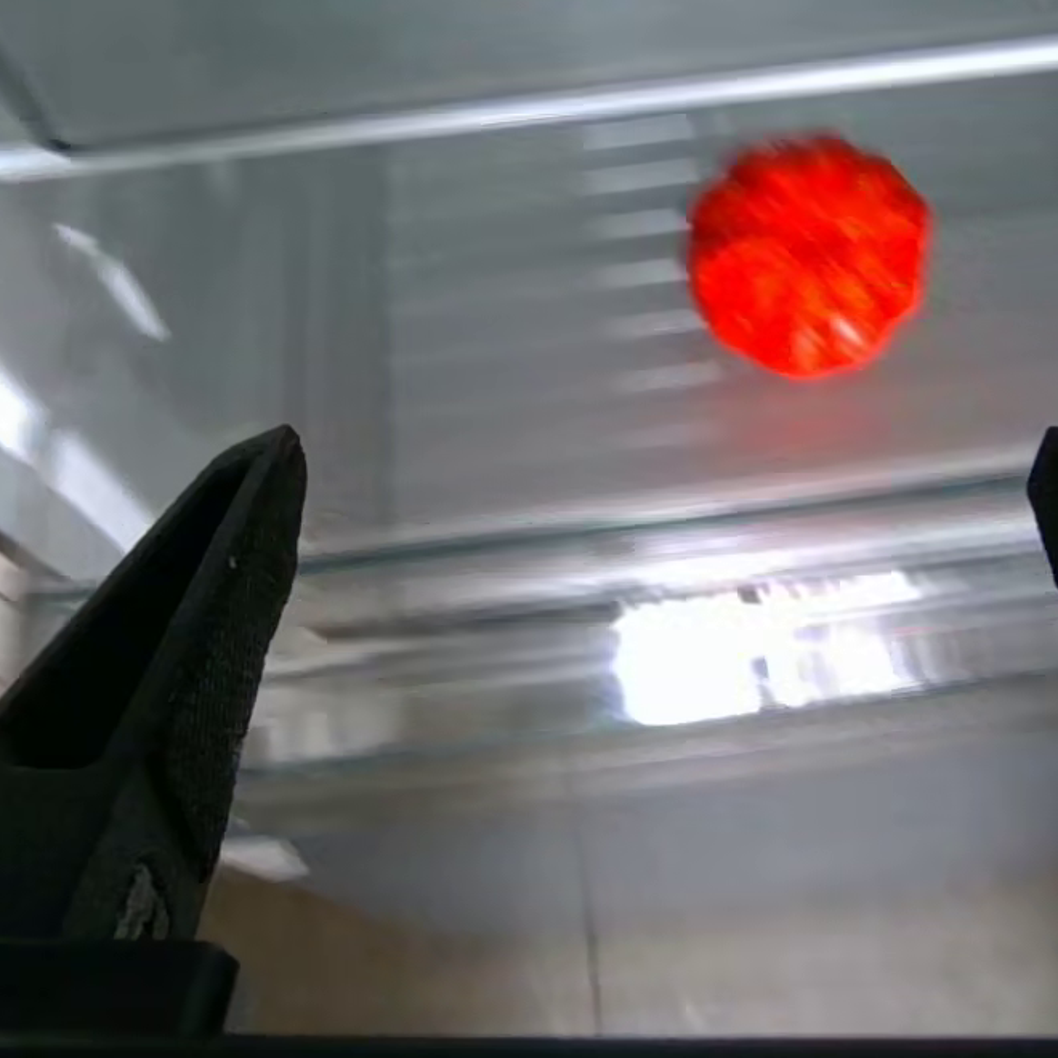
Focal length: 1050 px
1. Does the bumpy fruit at pixel <807, 252> fit in 14 cm of space side to side? Yes or no?
Yes
2. How far does the bumpy fruit at pixel <807, 252> lie from the point of view of this shot in cm? Just the number.
35.6
